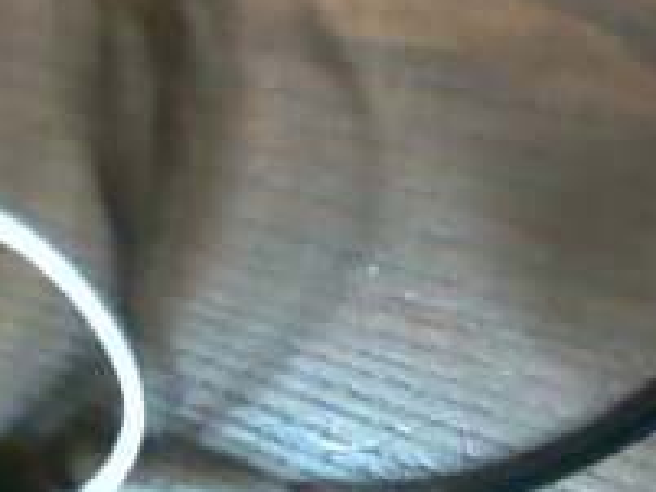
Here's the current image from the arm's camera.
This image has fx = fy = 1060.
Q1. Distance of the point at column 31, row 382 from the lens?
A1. roughly 19.5 cm

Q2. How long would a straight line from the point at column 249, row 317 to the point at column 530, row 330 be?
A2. roughly 4.7 cm

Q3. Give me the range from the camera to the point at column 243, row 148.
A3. roughly 18.2 cm

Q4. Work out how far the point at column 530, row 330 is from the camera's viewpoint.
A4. roughly 16.7 cm

